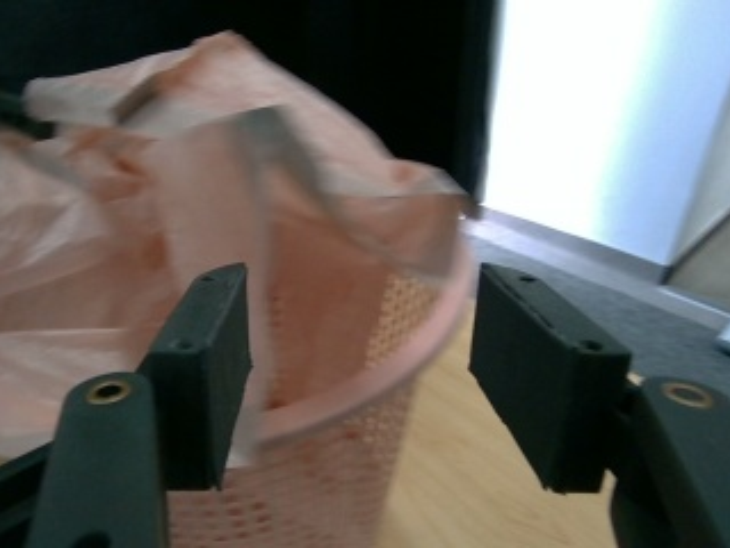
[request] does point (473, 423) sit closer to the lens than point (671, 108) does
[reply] yep
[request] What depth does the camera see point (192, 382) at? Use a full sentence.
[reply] Point (192, 382) lies at roughly 0.07 meters from the camera.
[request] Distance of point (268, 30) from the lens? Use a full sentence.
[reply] The camera is separated from point (268, 30) by 1.37 meters.
